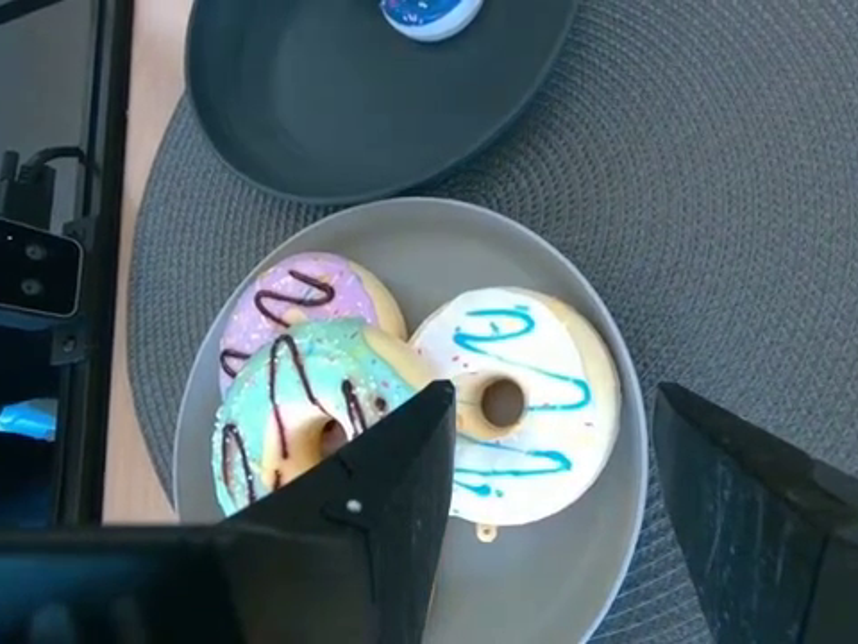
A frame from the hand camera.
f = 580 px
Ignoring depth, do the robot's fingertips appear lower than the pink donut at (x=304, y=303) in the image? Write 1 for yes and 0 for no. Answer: 1.
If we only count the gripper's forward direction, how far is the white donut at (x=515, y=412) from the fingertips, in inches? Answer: 3.2 inches.
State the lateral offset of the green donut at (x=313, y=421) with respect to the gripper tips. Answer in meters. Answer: Left by 0.072 meters.
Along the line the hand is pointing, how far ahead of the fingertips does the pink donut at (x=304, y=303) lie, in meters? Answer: 0.117 meters.
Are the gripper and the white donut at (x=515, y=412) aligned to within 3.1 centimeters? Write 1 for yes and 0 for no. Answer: 0
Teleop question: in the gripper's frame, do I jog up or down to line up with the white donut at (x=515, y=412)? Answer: Down.
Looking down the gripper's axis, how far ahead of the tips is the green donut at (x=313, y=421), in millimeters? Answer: 66 millimeters.
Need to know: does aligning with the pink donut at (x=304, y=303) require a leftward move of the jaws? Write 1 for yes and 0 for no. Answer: 1
